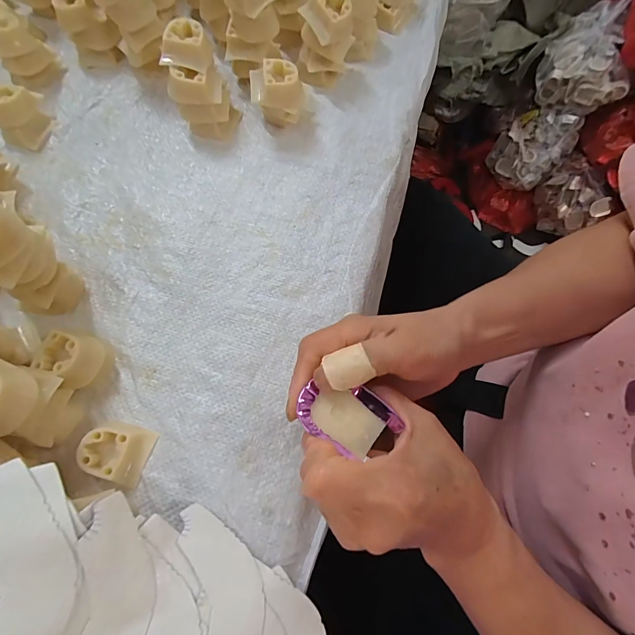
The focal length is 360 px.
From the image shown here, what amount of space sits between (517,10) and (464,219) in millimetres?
551

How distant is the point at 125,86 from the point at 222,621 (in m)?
0.46

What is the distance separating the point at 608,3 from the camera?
3.061ft

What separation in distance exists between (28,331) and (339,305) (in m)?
0.24

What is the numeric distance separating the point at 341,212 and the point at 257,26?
175mm

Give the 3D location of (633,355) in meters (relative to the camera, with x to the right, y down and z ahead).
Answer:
(0.186, 0.023, 0.208)

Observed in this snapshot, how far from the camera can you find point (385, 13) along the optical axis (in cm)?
40.1

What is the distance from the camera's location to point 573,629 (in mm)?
180

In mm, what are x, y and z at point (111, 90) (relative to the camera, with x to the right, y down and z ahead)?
(-204, -224, 382)

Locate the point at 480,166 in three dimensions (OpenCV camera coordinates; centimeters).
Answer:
(51.7, -47.2, 116.7)

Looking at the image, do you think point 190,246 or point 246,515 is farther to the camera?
point 190,246

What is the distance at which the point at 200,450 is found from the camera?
0.823 ft

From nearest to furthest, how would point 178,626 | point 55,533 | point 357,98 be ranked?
1. point 55,533
2. point 178,626
3. point 357,98

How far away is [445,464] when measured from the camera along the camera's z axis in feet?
0.59

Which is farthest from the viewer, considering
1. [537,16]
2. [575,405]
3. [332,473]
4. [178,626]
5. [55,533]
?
[537,16]

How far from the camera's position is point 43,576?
0.557 ft

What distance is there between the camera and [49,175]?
34.4 centimetres

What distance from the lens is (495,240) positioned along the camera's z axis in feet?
3.71

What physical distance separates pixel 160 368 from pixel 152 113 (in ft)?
0.85

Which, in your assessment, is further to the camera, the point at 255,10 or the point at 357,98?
the point at 357,98

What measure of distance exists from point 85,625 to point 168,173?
1.086 feet

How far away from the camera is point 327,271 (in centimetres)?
30.4

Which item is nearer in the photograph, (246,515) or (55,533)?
(55,533)
